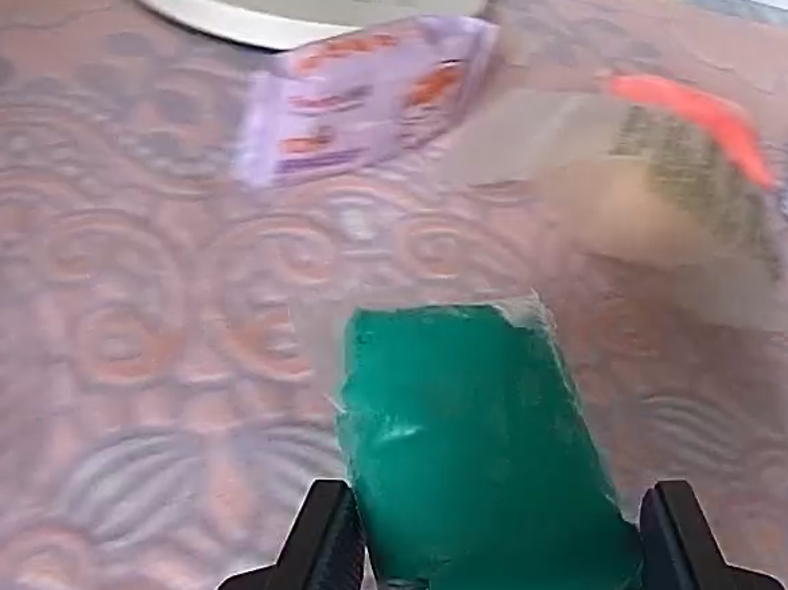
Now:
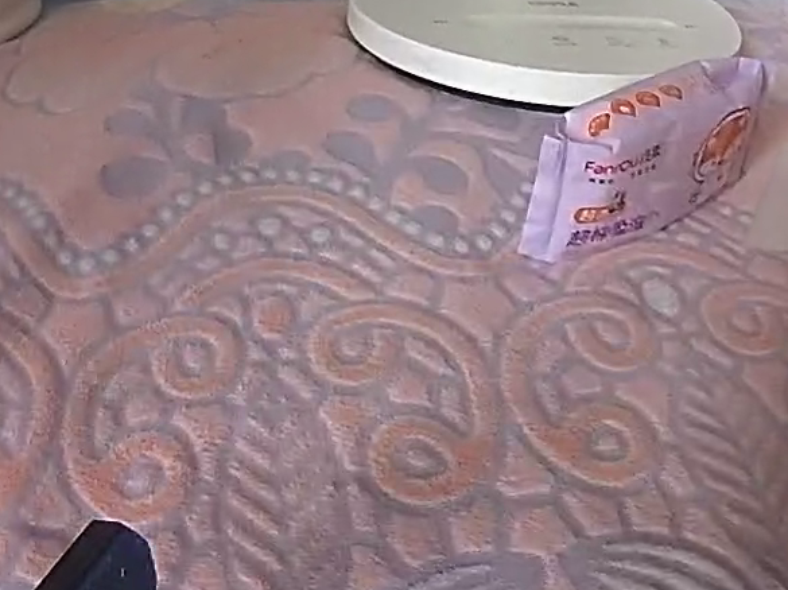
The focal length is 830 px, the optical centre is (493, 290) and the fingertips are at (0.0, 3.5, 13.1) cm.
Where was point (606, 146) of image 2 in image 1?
[313, 83]
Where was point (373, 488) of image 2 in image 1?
[77, 367]
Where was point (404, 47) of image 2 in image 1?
out of view
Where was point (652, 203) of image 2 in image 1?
[358, 139]
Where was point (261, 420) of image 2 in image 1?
out of view
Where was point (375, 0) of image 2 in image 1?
out of view
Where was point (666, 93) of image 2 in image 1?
[378, 41]
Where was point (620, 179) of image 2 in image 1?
[325, 114]
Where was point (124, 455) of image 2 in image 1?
out of view
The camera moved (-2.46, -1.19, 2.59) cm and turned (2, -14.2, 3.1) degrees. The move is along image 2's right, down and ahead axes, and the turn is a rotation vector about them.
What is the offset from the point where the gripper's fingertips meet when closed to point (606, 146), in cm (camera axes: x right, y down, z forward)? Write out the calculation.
Match in image 1: (313, 83)
Lens distortion: too large to triangulate
Depth ≈ 19.8 cm
Right of the camera = (x - centre x) × depth / focal length = (606 - 493) × 19.8 / 830 = 2.7 cm
Down from the camera = (y - centre y) × depth / focal length = (146 - 290) × 19.8 / 830 = -3.4 cm
From the fingertips = (right, down, depth) - fingertips = (2.7, -3.4, 19.8) - (0.0, 3.5, 13.1) = (2.7, -6.9, 6.7) cm
Would the fingertips close on that exact spot? no
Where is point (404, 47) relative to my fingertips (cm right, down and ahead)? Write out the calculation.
Match in image 1: out of view, so can't triangulate
Depth ≈ 27.1 cm
Right of the camera ≈ -3.0 cm
Down from the camera ≈ -8.2 cm
From the fingertips = (right, down, depth) - fingertips = (-3.0, -8.2, 27.1) - (0.0, 3.5, 13.1) = (-3.0, -11.7, 14.0) cm
Would the fingertips close on that exact spot? no
